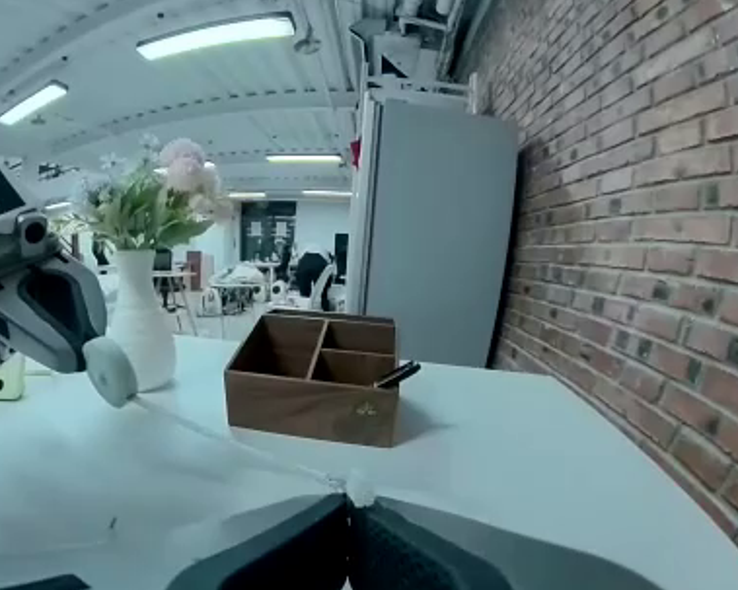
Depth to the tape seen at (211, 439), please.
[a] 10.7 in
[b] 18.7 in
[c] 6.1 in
a
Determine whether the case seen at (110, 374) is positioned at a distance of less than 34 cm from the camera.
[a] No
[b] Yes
b
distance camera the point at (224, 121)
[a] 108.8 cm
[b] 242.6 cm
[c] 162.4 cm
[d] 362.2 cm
d
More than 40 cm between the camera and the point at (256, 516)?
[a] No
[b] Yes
a
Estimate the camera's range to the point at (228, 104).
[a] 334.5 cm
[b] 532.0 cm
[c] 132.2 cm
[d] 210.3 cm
a
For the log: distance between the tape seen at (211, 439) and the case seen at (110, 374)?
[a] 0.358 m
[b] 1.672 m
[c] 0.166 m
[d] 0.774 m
c
